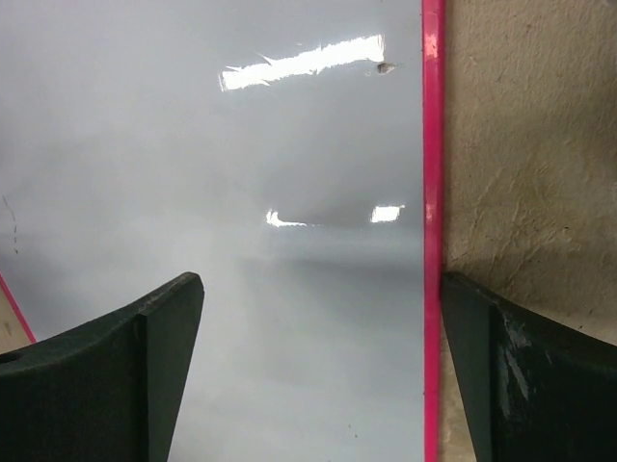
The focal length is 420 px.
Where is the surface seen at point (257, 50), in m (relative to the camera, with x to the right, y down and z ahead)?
(-0.017, -0.060, 0.140)

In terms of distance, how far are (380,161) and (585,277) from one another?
74 mm

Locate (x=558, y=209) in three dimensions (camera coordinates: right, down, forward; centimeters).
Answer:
(7.5, -0.6, 12.1)

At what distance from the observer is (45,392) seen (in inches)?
2.56

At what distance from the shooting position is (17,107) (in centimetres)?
20.8

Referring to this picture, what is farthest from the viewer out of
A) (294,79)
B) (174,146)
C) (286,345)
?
(286,345)

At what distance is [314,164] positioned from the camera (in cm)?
15.0

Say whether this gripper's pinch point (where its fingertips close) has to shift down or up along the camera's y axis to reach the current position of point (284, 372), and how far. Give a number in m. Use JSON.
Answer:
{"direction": "down", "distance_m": 0.043}

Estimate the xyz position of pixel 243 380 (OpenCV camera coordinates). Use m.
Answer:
(-0.035, 0.082, 0.227)

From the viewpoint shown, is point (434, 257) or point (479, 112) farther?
point (434, 257)

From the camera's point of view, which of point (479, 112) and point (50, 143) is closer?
point (479, 112)

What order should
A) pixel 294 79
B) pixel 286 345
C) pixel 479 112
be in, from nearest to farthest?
pixel 479 112 → pixel 294 79 → pixel 286 345

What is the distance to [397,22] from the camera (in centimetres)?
11.8

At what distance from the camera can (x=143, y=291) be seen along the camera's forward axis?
0.757 feet

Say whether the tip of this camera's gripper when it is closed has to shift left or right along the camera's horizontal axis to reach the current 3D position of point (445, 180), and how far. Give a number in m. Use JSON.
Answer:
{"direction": "right", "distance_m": 0.040}

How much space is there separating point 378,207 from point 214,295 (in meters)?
0.101

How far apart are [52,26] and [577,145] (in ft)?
0.655

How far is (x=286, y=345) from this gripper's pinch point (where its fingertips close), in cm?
5.9

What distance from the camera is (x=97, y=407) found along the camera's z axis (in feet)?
0.262

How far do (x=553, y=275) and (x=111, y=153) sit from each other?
0.187m

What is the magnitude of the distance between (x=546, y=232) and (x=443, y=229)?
3.1 cm

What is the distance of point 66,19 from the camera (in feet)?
0.560

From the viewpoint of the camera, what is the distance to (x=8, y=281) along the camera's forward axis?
296 millimetres

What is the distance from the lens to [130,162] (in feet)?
0.624

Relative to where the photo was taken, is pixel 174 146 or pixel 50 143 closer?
pixel 174 146

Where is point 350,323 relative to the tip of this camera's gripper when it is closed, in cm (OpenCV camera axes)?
(1.4, 1.1, 2.8)

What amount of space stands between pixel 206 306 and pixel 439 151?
0.456 feet
